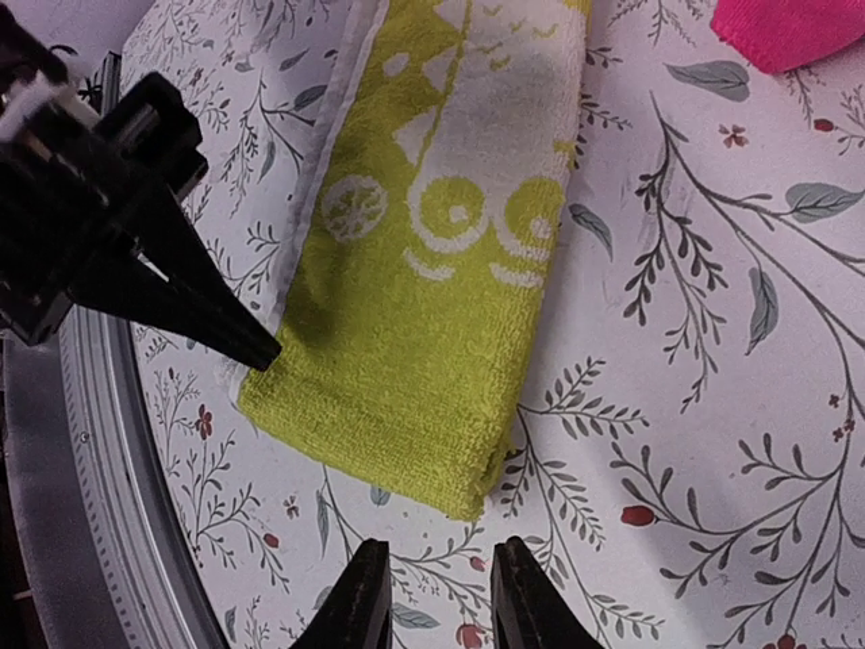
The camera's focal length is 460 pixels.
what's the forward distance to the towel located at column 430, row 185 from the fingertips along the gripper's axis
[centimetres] 11.5
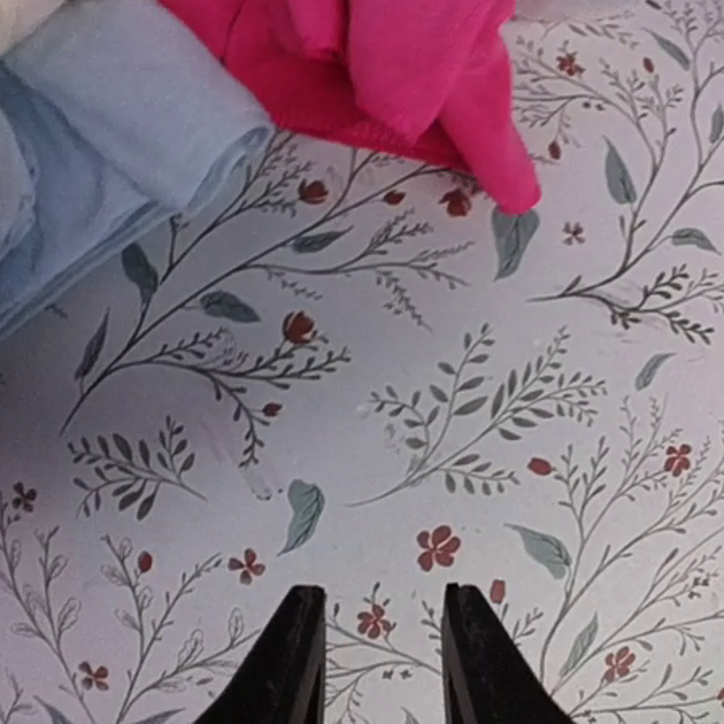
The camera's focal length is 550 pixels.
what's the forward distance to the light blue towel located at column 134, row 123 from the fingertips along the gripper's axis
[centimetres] 11.6
